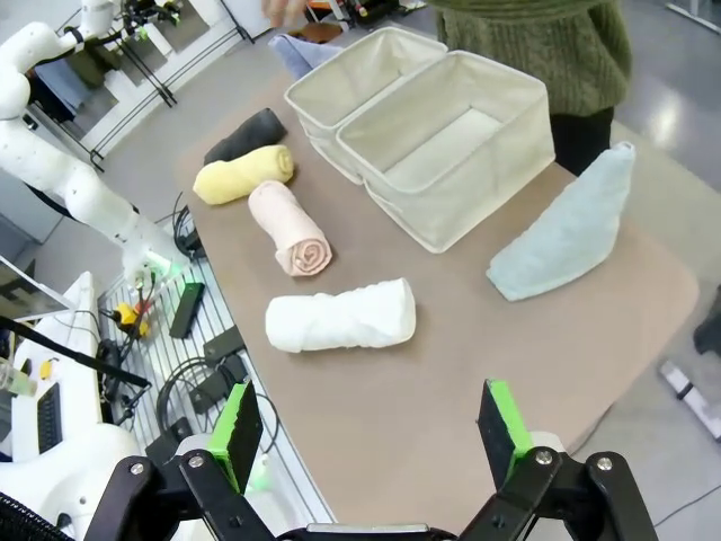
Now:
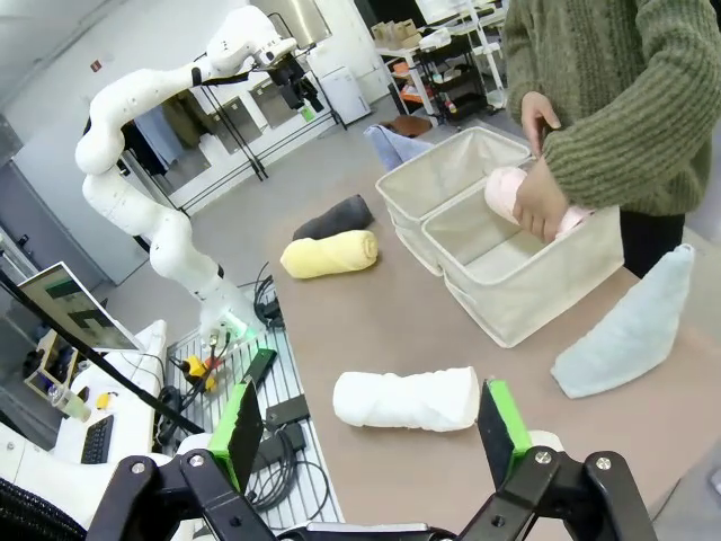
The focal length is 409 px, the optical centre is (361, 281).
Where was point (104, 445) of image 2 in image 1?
[55, 416]
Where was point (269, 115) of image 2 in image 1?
[173, 40]
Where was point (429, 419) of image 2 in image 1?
[366, 336]
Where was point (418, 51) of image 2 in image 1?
out of view
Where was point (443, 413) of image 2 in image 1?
[379, 328]
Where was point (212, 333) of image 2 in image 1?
[137, 275]
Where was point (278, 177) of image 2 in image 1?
[187, 101]
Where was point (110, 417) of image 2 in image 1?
[56, 385]
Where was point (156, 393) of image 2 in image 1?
[94, 350]
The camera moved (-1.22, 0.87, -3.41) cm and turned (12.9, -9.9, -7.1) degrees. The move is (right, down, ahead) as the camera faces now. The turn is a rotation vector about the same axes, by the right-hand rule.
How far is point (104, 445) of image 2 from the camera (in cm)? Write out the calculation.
Same point in image 1: (55, 416)
Lens distortion: too large to triangulate
Estimated depth ≈ 98.2 cm
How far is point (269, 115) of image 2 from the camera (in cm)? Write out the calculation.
Same point in image 1: (173, 40)
Lens distortion: too large to triangulate
Estimated depth ≈ 409.5 cm
